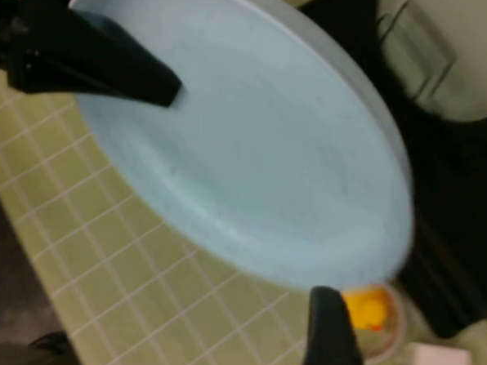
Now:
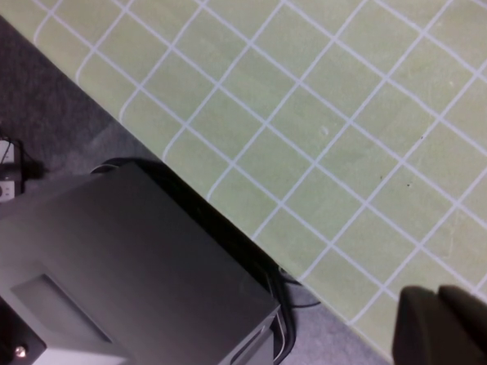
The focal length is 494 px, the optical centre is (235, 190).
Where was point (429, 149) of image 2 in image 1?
out of view
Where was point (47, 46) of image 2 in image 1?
[61, 306]
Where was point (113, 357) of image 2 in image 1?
out of view
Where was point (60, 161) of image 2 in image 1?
[11, 318]
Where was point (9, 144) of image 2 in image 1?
out of view
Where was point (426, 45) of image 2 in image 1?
out of view
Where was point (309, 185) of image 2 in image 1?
out of view
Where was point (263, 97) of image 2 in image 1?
out of view
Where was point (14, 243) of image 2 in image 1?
out of view
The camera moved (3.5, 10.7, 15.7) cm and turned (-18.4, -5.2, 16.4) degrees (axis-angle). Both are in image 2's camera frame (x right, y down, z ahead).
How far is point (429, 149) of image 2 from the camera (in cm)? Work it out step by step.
In image 1: out of view, so can't triangulate
Depth ≈ 36.3 cm
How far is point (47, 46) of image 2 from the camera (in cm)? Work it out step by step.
In image 1: (61, 306)
Lens distortion: small
With the camera's turn undone = (61, 306) rotated by (18.4, 5.2, -16.4) degrees = (130, 182)
Shift in y = 182 − 46 = 136 px
Pixels from centre = 182 − 190 = -8 px
Depth = (focal length × move down − pixels from centre × move ahead) ÷ shift = (494 × 10.7 − (-8) × 15.7) ÷ 136 = (5285.8 − (-125.6)) ÷ 136 = 5411.4 ÷ 136 = 39.8 cm
